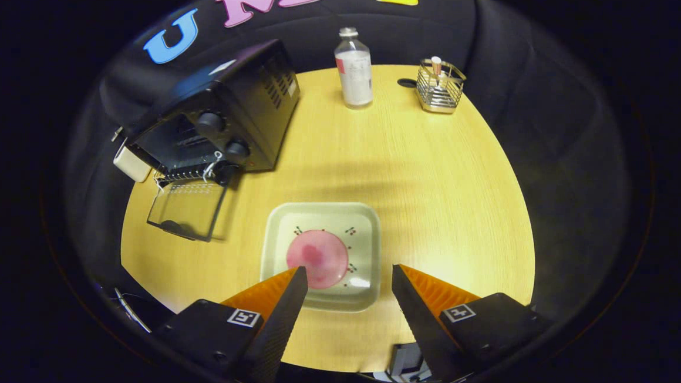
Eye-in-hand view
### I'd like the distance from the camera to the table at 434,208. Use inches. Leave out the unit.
9.1

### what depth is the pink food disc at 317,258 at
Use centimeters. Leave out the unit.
22.8

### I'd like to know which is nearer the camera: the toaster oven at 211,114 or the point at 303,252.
toaster oven at 211,114

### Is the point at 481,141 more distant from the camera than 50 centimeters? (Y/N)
N

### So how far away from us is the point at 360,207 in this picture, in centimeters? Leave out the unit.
24.5

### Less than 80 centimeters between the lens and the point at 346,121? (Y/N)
Y

